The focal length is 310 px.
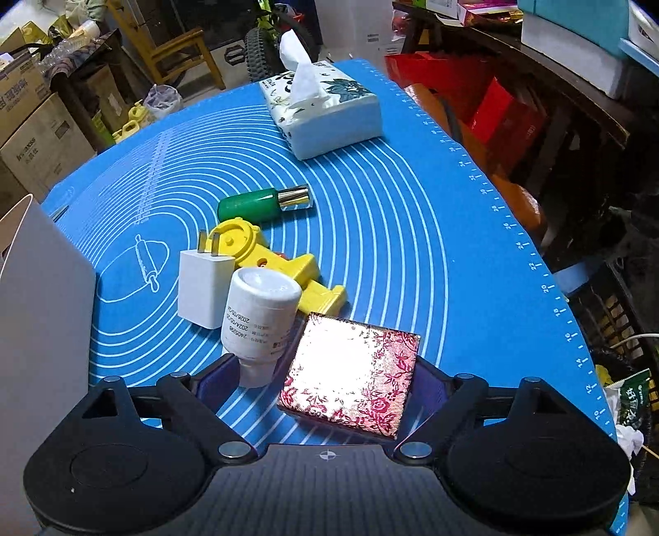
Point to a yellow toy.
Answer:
(280,264)

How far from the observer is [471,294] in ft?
0.626

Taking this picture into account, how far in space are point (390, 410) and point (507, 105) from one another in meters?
0.715

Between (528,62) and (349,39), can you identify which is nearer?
(528,62)

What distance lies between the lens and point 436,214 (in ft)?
0.744

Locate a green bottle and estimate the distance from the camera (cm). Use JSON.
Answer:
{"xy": [260, 202], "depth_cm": 23.2}

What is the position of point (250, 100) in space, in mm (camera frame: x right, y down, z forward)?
(-115, -281, 385)

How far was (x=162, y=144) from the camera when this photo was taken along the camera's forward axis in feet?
1.222

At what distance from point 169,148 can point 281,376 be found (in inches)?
14.38

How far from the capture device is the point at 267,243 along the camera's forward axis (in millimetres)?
239

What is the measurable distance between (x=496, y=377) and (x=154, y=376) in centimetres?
23.6

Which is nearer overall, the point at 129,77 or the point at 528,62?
the point at 528,62

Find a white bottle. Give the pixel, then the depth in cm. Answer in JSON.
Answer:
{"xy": [260, 318], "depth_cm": 13.9}

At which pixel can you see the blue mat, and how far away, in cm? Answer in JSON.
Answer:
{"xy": [391, 227], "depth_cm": 22.7}

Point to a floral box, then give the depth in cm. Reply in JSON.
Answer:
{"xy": [350, 371], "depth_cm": 14.3}

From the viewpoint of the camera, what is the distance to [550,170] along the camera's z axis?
47.8 cm

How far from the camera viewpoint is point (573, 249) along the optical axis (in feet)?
1.793

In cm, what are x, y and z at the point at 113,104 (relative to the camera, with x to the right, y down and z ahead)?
(-107.9, -93.5, 105.1)

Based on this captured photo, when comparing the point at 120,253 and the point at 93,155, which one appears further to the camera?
the point at 93,155

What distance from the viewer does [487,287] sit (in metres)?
0.191

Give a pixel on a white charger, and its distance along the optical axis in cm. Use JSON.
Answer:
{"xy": [204, 289], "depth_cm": 18.6}

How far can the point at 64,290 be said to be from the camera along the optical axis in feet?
0.631

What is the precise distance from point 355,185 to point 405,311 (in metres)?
0.124
